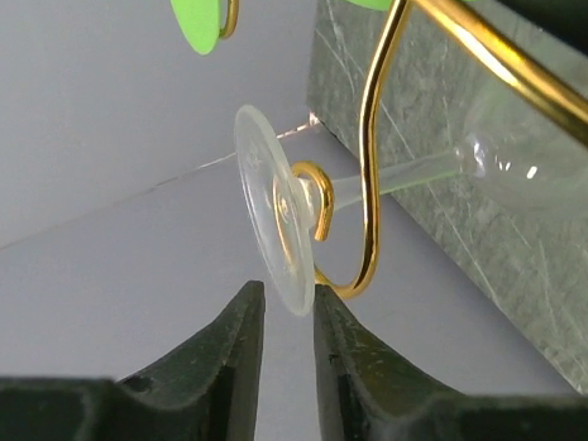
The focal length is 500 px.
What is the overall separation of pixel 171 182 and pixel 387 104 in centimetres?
28.9

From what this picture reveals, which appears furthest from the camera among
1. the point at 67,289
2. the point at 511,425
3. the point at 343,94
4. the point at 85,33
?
the point at 343,94

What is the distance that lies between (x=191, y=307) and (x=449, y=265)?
298 mm

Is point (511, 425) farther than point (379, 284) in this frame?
No

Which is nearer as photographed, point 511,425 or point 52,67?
point 511,425

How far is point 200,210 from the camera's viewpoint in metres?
0.61

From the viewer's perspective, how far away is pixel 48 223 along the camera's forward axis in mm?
582

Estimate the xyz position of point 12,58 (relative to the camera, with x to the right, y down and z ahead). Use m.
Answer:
(-0.251, -0.144, 0.437)

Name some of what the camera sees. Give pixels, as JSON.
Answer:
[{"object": "wine glass rack", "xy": [371, 161]}]

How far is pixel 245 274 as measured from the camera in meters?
0.56

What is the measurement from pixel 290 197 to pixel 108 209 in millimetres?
505

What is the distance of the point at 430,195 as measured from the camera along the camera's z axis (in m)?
0.53

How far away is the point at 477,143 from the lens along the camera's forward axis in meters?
0.44

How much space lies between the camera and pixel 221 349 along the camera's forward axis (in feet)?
0.30

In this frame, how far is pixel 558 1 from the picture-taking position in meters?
0.05

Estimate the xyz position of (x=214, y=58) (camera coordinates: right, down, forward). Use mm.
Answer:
(-89, -181, 555)

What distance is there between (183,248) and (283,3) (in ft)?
0.98

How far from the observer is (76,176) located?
1.836 ft
